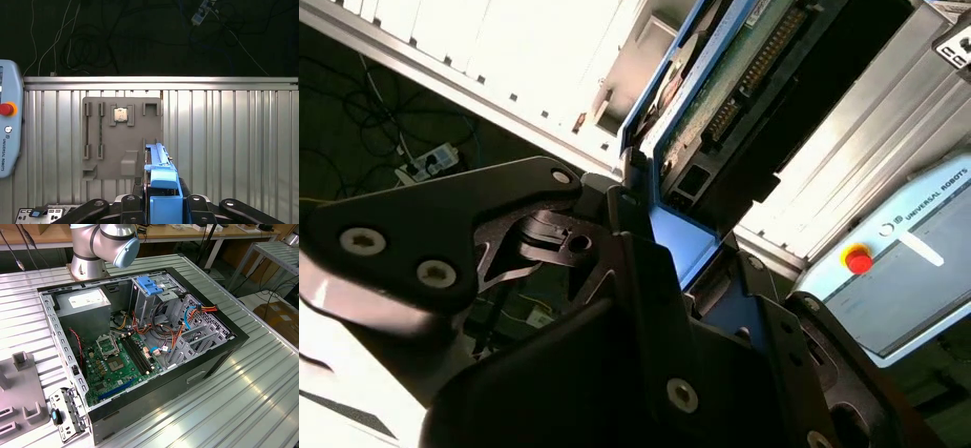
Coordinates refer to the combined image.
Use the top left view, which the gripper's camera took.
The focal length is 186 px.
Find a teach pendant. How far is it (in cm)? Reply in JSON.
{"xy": [8, 135], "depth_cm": 45.2}
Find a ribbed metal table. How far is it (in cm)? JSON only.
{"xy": [233, 140], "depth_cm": 50.1}
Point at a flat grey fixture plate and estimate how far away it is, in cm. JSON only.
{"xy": [136, 140], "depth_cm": 48.6}
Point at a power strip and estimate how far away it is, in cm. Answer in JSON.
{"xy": [203, 9], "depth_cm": 131.2}
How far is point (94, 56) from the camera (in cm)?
129.8
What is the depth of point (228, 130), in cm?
50.1
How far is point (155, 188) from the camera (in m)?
0.131
